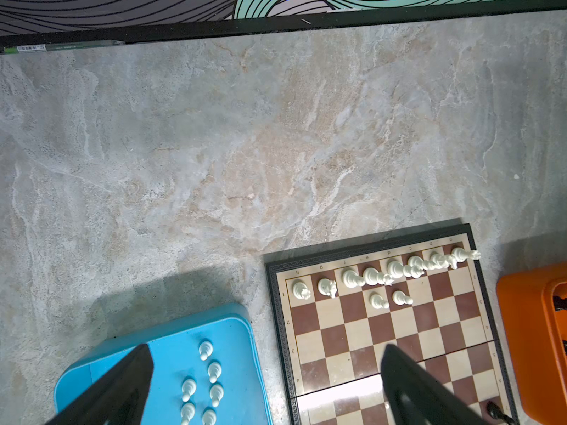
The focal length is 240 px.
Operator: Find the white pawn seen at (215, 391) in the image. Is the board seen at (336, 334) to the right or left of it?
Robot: right
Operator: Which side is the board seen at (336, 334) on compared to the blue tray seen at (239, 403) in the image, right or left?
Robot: right
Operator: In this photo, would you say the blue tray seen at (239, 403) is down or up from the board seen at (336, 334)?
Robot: down
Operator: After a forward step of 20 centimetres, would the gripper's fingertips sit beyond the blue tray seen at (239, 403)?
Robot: Yes.
